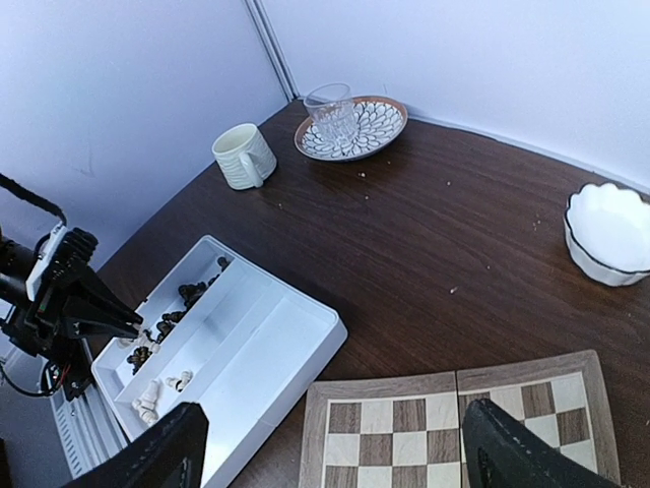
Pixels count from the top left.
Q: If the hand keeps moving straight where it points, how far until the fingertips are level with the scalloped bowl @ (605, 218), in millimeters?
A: 261 millimeters
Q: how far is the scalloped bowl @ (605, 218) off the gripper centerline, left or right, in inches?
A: Right by 13.7 inches
